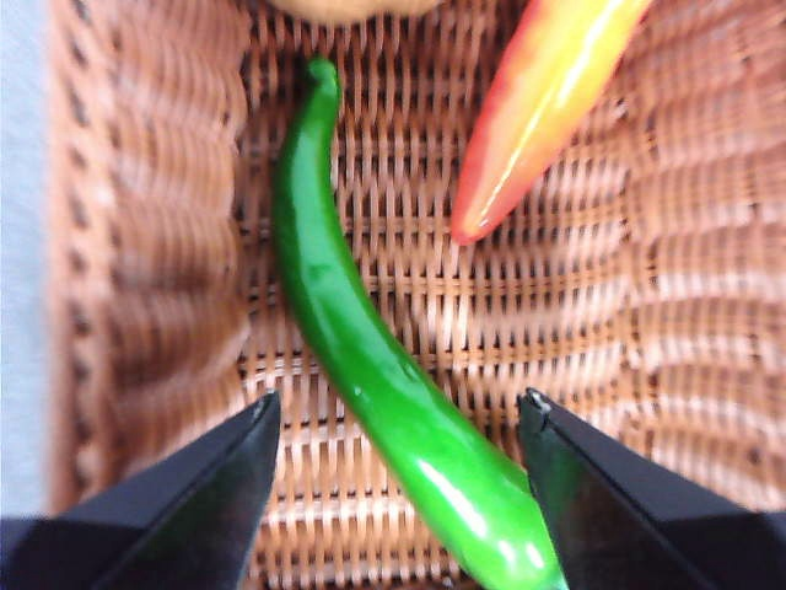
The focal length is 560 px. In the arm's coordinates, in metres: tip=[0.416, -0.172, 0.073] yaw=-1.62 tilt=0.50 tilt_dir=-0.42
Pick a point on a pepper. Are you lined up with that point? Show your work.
Pepper: at (370, 357)
Spot straight below the gripper: (386, 401)
Gap right in the picture ≈ -0.004 m
Gap up in the picture ≈ 0.012 m
Picture right, in the arm's axes = (cos(yaw), sin(yaw)) = (cos(-1.62), sin(-1.62)) = (-0.049, -0.999)
Picture up, in the arm's axes = (-sin(yaw), cos(yaw)) = (0.999, -0.049)
Move = gap right * picture right + gap up * picture up = -0.004 * (-0.049, -0.999) + 0.012 * (0.999, -0.049) = (0.012, 0.003) m
Target = tip + move = (0.416, -0.172) + (0.012, 0.003) = (0.428, -0.169) m
Distance to move = sqrt(0.012^2 + 0.003^2) = 0.012 m
Lined up (within 0.02 m)? 0.012 < 0.02, so yes
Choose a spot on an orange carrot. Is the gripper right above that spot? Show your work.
Orange carrot: at (540, 105)
Spot straight below the gripper: (386, 401)
Gap right in the picture ≈ 0.046 m
Gap up in the picture ≈ 0.086 m
Picture right, in the arm's axes = (cos(yaw), sin(yaw)) = (cos(-1.62), sin(-1.62)) = (-0.049, -0.999)
Picture up, in the arm's axes = (-sin(yaw), cos(yaw)) = (0.999, -0.049)
Move = gap right * picture right + gap up * picture up = 0.046 * (-0.049, -0.999) + 0.086 * (0.999, -0.049) = (0.084, -0.050) m
Target = tip + move = (0.416, -0.172) + (0.084, -0.050) = (0.500, -0.222) m
Distance to move = sqrt(0.084^2 + (-0.050)^2) = 0.098 m
Lined up (within 0.02 m)? 0.098 >= 0.02, so no
